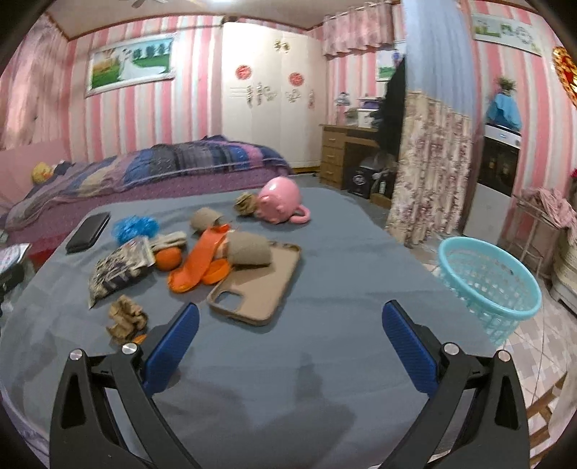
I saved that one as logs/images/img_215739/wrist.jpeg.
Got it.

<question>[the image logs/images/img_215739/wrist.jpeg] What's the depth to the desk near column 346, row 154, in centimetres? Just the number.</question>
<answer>226.9</answer>
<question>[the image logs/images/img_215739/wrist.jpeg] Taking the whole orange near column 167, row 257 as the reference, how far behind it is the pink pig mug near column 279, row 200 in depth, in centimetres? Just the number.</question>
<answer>11.4</answer>
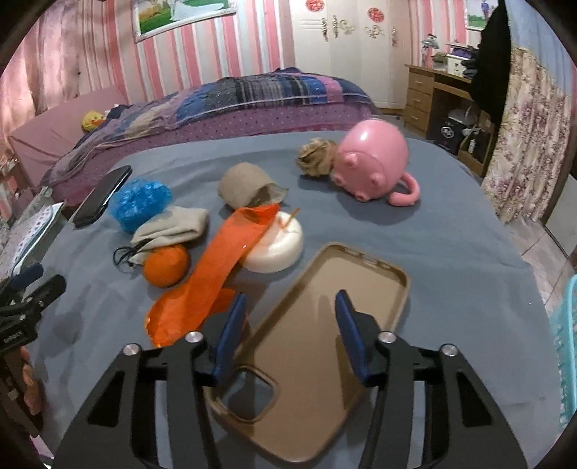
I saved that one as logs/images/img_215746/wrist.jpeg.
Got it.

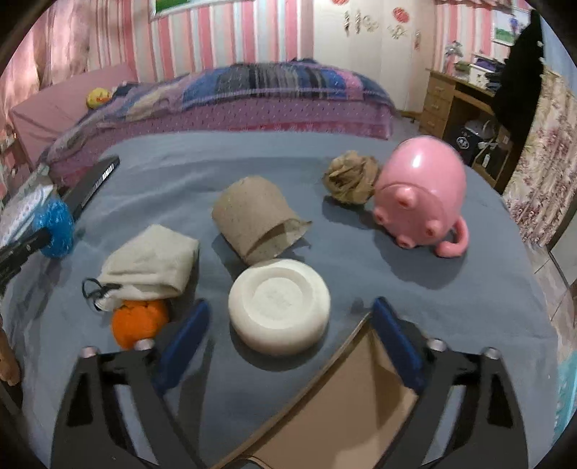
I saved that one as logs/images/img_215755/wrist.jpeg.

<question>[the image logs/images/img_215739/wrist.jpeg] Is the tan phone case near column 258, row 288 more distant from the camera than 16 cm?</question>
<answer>Yes</answer>
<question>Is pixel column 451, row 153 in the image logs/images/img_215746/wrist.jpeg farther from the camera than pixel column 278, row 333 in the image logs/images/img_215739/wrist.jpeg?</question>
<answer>Yes</answer>
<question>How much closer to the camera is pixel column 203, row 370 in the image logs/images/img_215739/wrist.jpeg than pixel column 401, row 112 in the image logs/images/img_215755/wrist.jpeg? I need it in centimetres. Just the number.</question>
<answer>201.0</answer>
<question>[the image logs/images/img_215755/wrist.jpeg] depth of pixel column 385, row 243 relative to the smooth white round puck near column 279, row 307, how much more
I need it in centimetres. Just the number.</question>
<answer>4.8</answer>
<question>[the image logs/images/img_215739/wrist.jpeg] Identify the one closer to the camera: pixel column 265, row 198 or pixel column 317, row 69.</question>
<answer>pixel column 265, row 198</answer>
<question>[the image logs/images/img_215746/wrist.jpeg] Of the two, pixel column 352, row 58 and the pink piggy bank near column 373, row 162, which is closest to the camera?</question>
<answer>pink piggy bank near column 373, row 162</answer>
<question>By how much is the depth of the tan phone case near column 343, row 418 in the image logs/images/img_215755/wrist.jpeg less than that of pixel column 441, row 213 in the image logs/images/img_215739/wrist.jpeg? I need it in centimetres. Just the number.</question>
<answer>122.2</answer>
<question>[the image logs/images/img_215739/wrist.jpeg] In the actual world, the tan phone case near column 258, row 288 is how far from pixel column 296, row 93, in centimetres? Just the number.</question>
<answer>306.5</answer>
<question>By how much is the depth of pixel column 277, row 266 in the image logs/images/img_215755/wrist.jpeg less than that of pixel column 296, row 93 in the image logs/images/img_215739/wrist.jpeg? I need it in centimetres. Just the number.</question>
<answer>243.5</answer>
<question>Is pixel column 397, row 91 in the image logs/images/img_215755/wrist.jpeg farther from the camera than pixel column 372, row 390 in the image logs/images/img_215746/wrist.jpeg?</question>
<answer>Yes</answer>
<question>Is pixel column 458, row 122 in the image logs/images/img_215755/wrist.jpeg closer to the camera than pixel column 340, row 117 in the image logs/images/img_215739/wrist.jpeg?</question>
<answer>Yes</answer>
